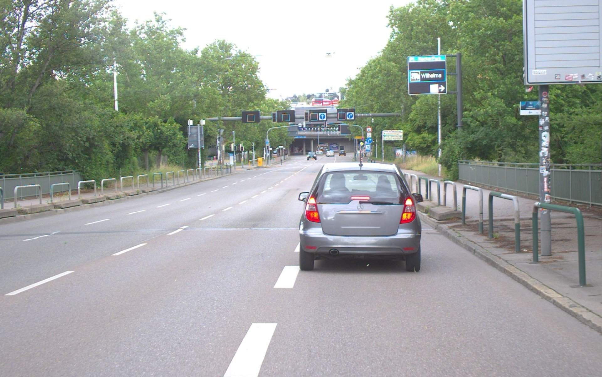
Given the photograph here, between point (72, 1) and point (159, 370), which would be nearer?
point (159, 370)

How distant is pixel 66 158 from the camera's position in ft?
198

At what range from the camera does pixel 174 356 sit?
8.56 metres

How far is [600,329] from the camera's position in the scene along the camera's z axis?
9983mm

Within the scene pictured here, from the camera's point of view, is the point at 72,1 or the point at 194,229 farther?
the point at 72,1

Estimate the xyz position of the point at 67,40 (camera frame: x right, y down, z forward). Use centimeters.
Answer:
(-1211, -750, 5633)

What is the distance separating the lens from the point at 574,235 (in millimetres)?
20332

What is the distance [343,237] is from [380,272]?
3.70ft

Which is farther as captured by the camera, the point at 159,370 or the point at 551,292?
the point at 551,292

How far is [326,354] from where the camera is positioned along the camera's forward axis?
8.63 m

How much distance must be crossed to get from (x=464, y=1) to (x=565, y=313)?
52125 mm

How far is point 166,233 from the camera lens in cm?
2416

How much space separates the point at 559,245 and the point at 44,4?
4715 centimetres

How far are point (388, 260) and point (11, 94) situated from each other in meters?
48.5

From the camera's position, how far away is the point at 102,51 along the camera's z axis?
5771cm

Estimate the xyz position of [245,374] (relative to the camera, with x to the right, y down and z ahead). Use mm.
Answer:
(-394, 1370, 7822)

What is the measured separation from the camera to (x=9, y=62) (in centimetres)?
5472

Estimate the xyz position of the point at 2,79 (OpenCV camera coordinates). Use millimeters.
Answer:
(-14931, -5240, 54110)

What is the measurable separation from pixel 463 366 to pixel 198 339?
2.46m

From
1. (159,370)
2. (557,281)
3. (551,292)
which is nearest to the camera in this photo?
(159,370)

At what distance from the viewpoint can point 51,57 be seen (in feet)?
189

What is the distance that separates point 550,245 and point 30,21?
1771 inches

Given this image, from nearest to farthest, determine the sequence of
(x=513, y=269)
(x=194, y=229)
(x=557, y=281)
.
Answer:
(x=557, y=281) → (x=513, y=269) → (x=194, y=229)
